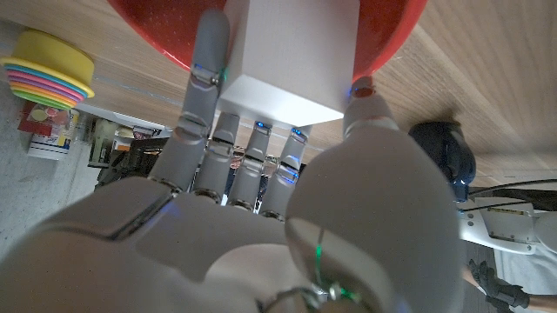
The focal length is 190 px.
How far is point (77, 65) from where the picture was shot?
256 mm

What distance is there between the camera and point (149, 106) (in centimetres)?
44.7

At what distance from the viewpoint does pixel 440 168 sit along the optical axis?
0.847 ft

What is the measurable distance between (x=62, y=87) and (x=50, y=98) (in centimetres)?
1.9

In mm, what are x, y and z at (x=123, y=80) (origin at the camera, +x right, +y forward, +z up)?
(-261, 332, 129)

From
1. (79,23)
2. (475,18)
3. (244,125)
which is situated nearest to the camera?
(475,18)

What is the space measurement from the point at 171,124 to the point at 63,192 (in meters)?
1.141

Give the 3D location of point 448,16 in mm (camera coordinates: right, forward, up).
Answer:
(125, 139, 96)

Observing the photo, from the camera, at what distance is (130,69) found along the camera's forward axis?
0.291 m

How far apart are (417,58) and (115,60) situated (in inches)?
14.72

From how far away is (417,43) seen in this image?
6.45 inches

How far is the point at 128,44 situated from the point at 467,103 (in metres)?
0.417

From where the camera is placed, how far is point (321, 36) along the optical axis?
93 millimetres

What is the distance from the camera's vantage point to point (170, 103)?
408 millimetres

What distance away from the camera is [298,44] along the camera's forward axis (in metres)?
0.088

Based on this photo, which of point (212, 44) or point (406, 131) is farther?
point (406, 131)

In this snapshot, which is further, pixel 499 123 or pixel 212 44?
pixel 499 123

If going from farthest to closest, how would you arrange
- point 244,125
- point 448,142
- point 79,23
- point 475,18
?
point 244,125 → point 448,142 → point 79,23 → point 475,18

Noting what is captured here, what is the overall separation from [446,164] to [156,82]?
0.444 metres

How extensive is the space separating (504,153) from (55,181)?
1.754 m

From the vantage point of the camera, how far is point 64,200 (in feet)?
3.893

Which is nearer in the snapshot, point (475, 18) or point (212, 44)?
point (212, 44)

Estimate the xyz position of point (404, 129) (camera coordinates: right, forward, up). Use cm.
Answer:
(22.5, 33.5, 5.0)
